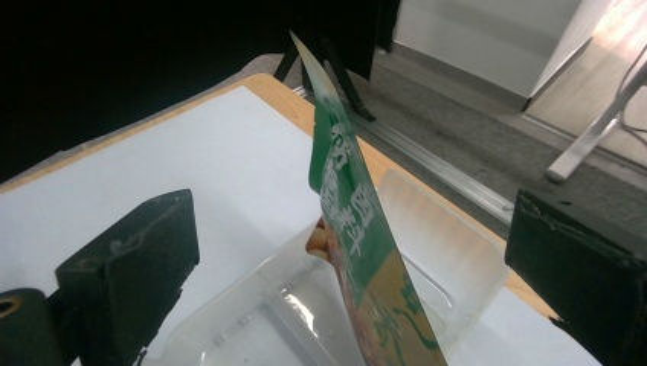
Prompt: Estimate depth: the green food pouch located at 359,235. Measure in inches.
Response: Approximately 6.8 in.

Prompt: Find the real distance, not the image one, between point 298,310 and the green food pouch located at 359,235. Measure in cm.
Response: Approximately 16.2 cm.

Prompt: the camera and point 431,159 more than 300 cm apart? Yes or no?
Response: No.

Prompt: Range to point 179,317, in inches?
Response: Approximately 11.9 in.

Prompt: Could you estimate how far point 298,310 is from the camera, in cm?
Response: Approximately 30.2 cm.

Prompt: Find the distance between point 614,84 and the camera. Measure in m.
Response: Approximately 1.673 m.

